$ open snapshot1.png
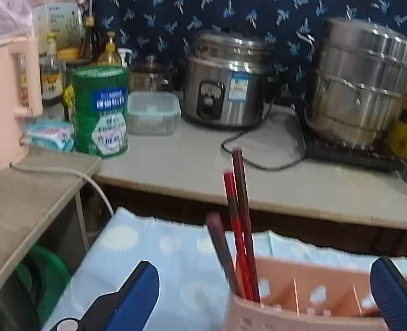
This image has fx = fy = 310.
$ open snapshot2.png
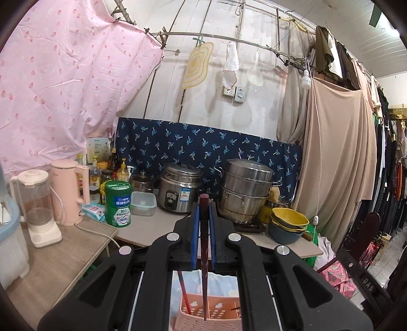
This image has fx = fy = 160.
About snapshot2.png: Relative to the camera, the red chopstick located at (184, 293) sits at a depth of 0.239 meters.
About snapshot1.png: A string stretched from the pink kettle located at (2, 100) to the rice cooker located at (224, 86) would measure 0.533 meters.
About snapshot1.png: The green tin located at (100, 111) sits 0.604 meters from the camera.
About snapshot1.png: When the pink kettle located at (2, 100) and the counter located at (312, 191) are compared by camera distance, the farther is the counter.
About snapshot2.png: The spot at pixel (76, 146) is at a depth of 0.664 meters.
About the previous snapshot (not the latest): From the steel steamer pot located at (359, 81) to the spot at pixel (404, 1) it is 0.525 meters.
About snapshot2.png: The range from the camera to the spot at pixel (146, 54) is 0.889 meters.
